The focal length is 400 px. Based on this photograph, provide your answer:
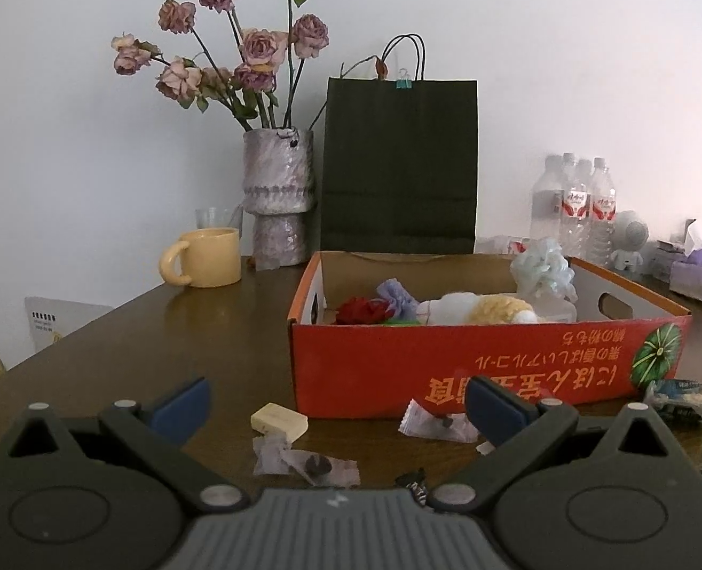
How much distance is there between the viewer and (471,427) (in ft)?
0.785

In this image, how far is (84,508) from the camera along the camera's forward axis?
0.152 feet

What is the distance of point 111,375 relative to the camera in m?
0.304

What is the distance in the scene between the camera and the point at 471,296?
0.314m

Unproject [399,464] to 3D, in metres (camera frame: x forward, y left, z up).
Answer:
(0.220, -0.029, -0.107)

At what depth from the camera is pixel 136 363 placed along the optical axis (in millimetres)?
330

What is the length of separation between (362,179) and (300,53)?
0.233 metres

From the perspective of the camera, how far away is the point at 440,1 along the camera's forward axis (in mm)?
626

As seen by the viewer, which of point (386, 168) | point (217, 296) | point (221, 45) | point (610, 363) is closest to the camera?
point (610, 363)

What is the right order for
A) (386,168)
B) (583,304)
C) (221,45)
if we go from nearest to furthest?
(583,304), (386,168), (221,45)

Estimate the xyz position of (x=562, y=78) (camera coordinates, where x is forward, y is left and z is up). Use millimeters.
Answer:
(634, -426, 409)

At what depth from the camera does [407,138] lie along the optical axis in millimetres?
614

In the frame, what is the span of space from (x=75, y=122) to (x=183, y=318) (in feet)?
2.557

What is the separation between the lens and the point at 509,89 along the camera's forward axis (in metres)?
0.660

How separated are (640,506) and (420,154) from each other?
0.624m

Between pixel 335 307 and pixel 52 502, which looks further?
pixel 335 307

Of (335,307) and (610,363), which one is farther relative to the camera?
(335,307)

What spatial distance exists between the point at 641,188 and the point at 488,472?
2.875 feet

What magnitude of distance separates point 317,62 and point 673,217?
839mm

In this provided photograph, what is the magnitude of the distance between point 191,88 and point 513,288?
1.792 ft

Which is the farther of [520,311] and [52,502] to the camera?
[520,311]

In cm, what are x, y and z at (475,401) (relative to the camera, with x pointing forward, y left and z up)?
(12.9, -4.3, -4.0)

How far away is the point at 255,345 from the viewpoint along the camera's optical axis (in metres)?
0.384
